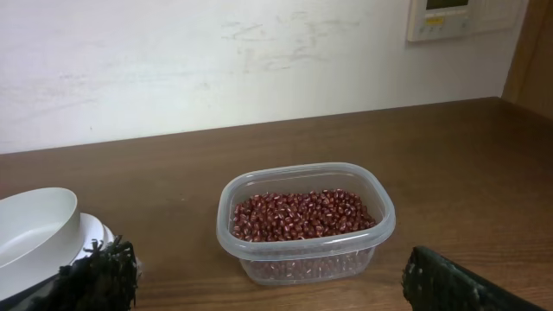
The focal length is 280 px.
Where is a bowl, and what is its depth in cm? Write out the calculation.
Location: (325, 258)
Edge pixels: (217, 234), (394, 212)
Size in the image = √((394 − 217)² + (234 − 212)²) = 178 px
Real size ≈ 15.3 cm
Depth = focal length × real size / size in the image = 280 × 15.3 / 178 = 24.1 cm
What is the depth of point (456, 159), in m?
0.433
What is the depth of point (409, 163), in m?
0.436
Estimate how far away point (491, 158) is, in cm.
42.6
